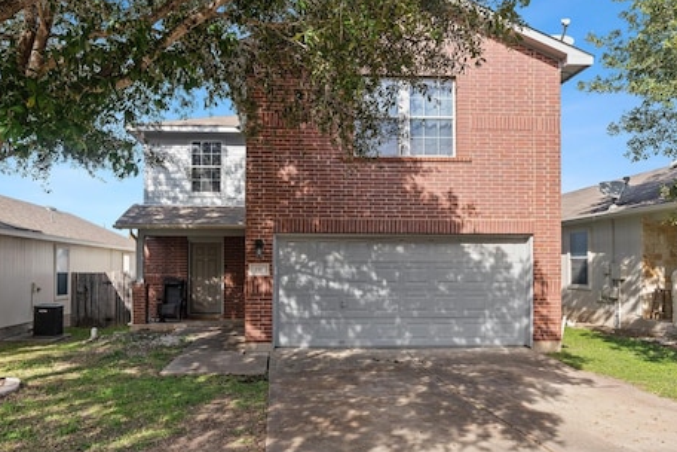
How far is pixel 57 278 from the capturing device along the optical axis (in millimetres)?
15315

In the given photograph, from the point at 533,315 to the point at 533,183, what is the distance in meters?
2.59

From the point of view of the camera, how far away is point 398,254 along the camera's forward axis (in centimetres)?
980

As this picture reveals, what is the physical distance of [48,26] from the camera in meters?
4.50

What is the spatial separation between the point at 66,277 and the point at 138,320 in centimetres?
507

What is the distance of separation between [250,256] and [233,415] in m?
3.99

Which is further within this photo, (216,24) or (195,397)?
(195,397)

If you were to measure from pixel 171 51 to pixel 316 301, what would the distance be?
5648 millimetres

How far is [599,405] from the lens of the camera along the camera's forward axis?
6.31 meters

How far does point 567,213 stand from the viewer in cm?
1689

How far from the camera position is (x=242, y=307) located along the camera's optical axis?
46.5ft

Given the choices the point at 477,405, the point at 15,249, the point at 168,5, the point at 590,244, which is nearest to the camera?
the point at 168,5

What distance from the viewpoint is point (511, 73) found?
1007 centimetres

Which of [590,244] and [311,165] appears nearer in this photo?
[311,165]

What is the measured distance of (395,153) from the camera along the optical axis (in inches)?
386

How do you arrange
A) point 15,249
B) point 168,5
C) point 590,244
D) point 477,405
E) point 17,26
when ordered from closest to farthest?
point 168,5, point 477,405, point 17,26, point 15,249, point 590,244

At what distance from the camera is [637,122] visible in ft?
36.4

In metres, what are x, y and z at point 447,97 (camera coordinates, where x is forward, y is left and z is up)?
(10.05, -2.12, 2.50)

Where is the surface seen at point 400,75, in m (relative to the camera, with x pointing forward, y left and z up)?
(6.28, -0.74, 1.84)

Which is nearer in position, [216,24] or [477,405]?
[216,24]

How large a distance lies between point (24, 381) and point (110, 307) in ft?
27.9

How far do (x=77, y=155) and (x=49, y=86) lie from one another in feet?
21.2

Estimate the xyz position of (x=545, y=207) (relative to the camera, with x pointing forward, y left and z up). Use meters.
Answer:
(9.98, -4.03, 0.34)
